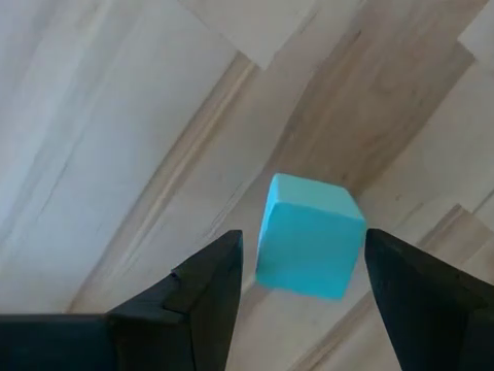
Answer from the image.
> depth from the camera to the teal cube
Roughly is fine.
10 cm
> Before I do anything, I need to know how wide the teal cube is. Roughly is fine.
3 cm
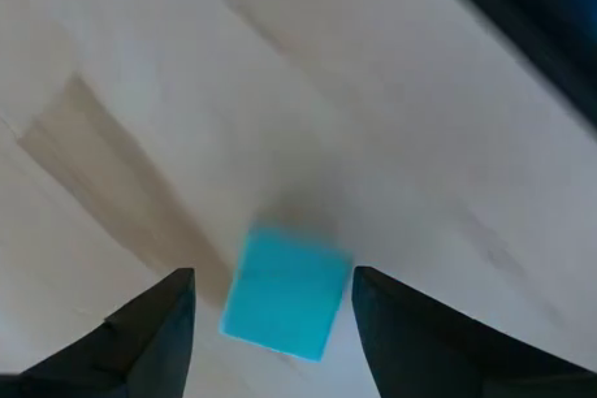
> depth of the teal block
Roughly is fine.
12 cm
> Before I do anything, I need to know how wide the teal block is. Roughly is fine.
3 cm
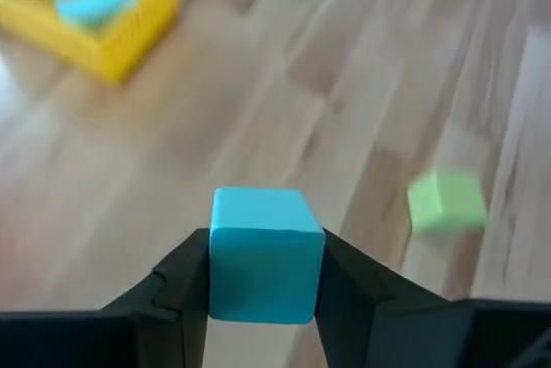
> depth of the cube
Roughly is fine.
8 cm
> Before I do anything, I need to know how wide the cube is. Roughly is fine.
3 cm
